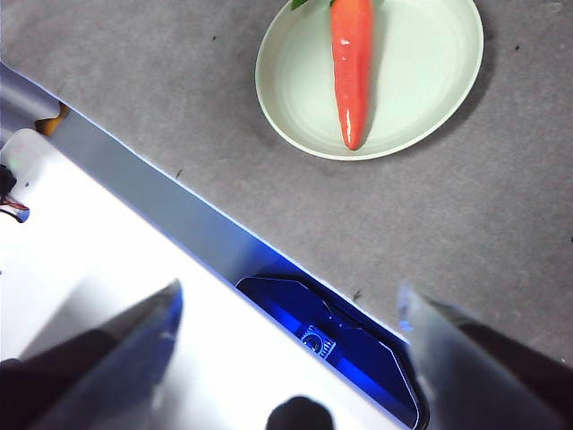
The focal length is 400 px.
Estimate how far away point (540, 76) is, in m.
0.327
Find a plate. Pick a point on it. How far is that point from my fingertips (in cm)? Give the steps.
Where the fingertips would meet: at (293, 291), depth ≈ 13.4 cm
Plate: at (428, 40), depth ≈ 36.2 cm
Ahead = object depth − fingertip depth = 36.2 − 13.4 = 22.8 cm
Right of the fingertips ≈ 12.0 cm
Down from the fingertips ≈ -18.0 cm
Total distance = √(ahead² + right² + down²) = √(22.8² + 12.0² + (-18.0)²) = 31.4 cm
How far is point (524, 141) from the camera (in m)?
0.318
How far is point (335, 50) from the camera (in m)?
0.365
